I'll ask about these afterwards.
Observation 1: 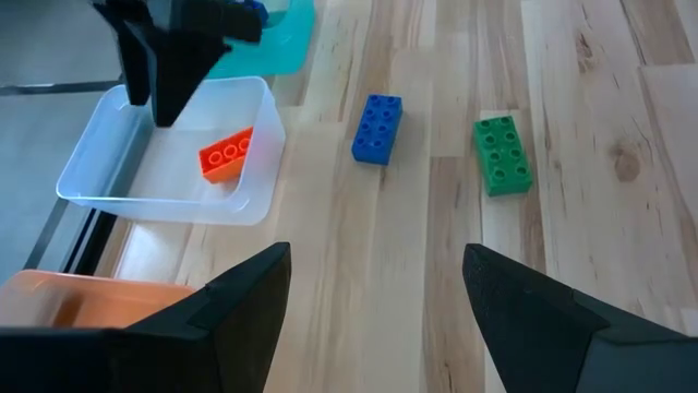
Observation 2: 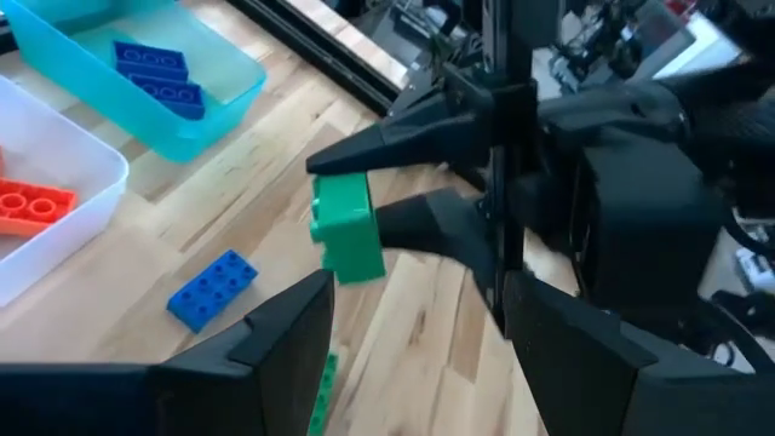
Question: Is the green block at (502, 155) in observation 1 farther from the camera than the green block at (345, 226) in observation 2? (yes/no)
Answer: Yes.

